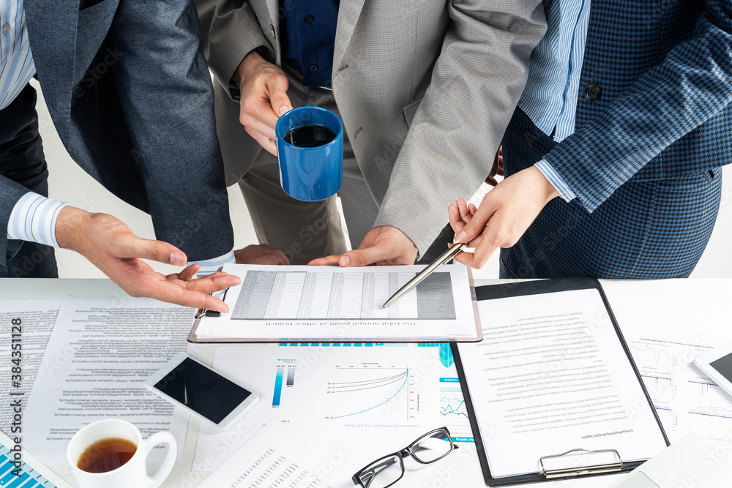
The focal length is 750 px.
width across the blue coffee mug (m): 0.07
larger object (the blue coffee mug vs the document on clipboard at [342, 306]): document on clipboard
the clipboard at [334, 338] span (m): 0.32
